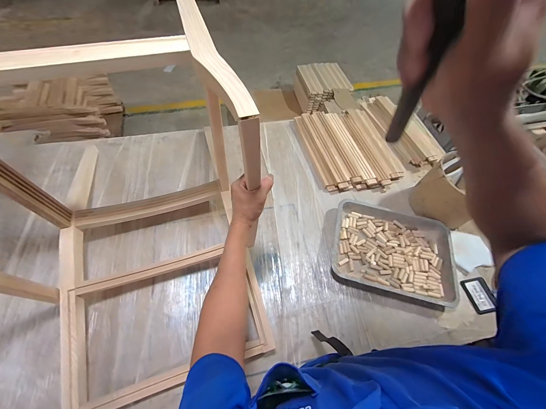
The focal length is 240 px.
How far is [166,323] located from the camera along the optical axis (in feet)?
2.215

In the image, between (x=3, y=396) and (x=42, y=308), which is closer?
(x=3, y=396)

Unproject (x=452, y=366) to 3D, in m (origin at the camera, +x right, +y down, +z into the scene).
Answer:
(0.186, 0.168, 0.247)

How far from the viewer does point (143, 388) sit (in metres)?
0.592

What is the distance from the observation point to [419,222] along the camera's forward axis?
2.847 ft

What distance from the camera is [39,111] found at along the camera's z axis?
56.02 inches

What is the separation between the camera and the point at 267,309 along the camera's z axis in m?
0.702

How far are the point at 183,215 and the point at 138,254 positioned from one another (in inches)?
7.32

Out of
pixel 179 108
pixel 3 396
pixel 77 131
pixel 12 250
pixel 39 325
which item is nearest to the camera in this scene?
pixel 3 396

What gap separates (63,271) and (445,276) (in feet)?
3.687

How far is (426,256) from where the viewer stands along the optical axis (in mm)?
802

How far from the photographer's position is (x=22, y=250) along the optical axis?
0.752 metres

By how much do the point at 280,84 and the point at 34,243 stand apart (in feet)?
8.091

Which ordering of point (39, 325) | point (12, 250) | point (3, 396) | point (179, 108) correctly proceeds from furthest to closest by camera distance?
point (179, 108) > point (12, 250) > point (39, 325) > point (3, 396)

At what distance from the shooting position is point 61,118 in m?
1.433

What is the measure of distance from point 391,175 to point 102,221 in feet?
3.357

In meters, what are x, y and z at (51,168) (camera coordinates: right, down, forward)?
(-0.864, -0.141, 0.929)

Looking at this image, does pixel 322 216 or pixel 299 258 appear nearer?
pixel 299 258

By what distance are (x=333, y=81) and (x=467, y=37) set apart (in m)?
2.197

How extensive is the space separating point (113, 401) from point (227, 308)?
1.475 feet

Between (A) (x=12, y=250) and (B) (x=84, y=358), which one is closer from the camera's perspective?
(B) (x=84, y=358)

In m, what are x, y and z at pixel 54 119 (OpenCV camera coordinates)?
(-1.282, -0.499, 1.400)

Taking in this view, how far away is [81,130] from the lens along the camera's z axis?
1.602 m
